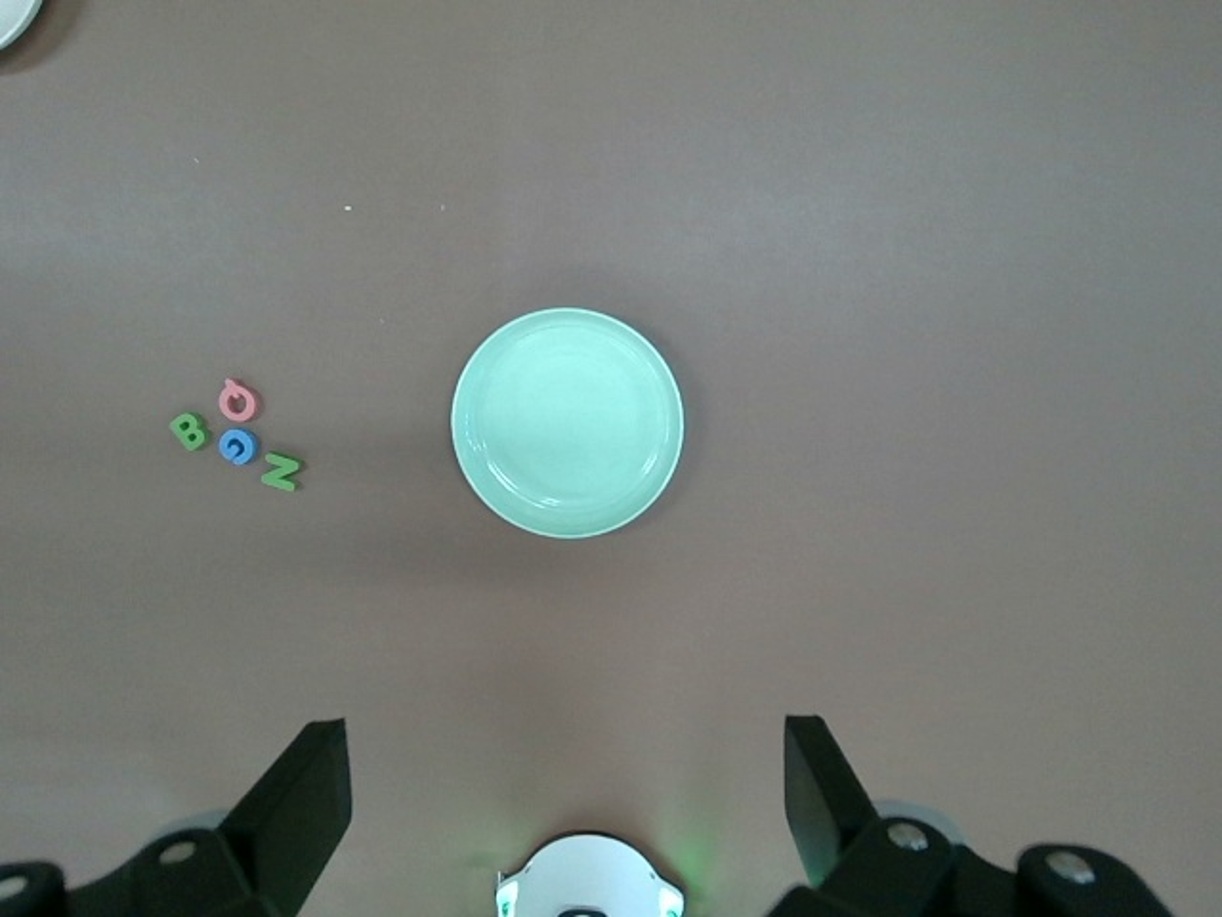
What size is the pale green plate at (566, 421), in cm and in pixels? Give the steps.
Physical size ≈ 19.8 cm
Opposite edges: (485, 341), (648, 504)
Size in the image = √((648 − 485)² + (504 − 341)²) = 231 px
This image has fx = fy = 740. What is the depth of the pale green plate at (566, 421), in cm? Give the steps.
Distance from the camera = focal length × physical size ÷ size in the image = 740 × 19.8 ÷ 231 = 63.4 cm
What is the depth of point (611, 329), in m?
0.623
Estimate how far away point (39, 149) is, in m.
0.626
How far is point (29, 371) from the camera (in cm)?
66.4
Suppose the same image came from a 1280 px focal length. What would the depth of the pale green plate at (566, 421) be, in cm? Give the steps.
Distance from the camera = focal length × physical size ÷ size in the image = 1280 × 19.8 ÷ 231 = 109.7 cm
